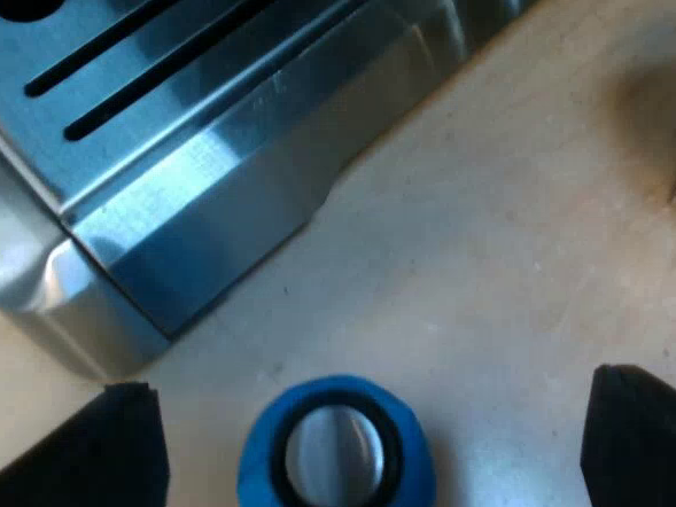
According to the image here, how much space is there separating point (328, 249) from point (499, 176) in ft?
0.197

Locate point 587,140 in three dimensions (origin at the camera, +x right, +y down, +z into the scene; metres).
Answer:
(0.081, -0.037, 0.227)

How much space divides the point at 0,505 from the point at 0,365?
0.131 m

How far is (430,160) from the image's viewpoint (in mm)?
224

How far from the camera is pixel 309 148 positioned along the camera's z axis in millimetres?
179

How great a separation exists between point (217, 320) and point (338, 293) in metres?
0.036

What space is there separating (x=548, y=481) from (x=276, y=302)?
0.091 meters

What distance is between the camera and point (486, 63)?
0.780 feet

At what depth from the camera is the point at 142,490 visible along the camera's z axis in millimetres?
108

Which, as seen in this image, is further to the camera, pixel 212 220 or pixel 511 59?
pixel 511 59

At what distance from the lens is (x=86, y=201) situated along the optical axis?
155 millimetres

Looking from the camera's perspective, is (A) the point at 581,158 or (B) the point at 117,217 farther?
(A) the point at 581,158

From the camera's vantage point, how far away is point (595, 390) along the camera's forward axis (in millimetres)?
114

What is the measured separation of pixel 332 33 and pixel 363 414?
9.8 cm

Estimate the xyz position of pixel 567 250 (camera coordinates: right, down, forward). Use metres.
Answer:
(0.070, -0.001, 0.213)

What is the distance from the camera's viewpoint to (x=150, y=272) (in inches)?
6.45

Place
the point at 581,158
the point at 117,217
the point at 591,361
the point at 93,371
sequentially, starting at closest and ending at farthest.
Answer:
the point at 117,217
the point at 93,371
the point at 591,361
the point at 581,158

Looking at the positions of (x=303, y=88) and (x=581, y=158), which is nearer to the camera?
(x=303, y=88)

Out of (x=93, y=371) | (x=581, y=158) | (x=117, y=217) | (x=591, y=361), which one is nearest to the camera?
(x=117, y=217)

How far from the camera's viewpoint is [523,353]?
20.0 cm

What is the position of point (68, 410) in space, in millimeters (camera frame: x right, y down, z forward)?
(-74, 43, 194)

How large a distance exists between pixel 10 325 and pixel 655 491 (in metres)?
0.175

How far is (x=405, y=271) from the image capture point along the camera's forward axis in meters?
0.210
